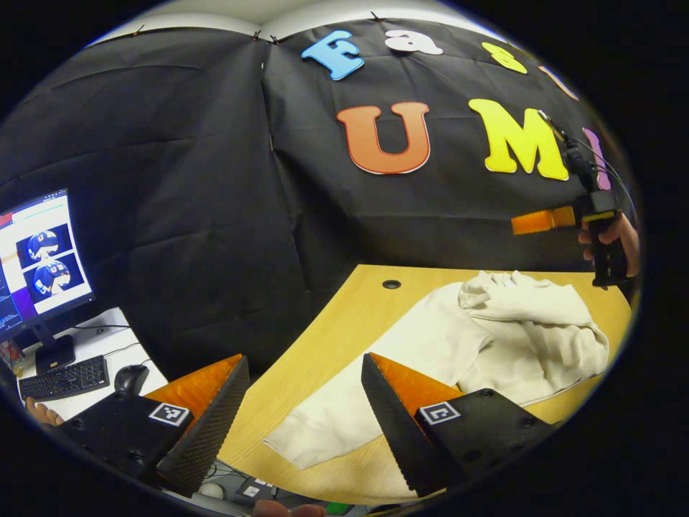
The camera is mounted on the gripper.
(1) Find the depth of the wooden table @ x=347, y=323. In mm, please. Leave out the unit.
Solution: 443
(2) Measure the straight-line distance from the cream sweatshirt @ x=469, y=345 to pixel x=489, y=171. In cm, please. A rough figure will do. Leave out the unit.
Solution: 60
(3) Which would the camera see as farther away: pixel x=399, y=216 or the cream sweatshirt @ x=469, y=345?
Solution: pixel x=399, y=216
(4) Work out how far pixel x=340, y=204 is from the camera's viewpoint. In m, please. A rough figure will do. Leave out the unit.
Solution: 0.78
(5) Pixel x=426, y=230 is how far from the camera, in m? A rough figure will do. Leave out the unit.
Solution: 0.71
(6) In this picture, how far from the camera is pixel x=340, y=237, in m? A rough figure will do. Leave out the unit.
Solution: 0.83
